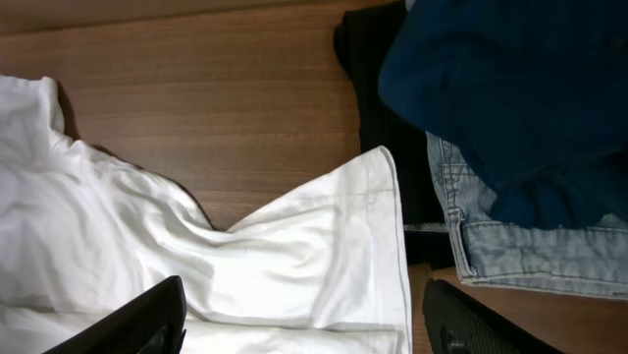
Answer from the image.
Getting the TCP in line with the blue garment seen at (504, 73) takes 133 mm to the right and 45 mm up.
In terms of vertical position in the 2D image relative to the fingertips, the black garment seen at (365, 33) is further up.
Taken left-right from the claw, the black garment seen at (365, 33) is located 53 mm to the right.
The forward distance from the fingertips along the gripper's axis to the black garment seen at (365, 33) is 277 mm.
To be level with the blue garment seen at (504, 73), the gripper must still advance 158 mm.
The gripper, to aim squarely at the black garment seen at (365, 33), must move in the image up.
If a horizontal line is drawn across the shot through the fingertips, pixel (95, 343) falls below it.
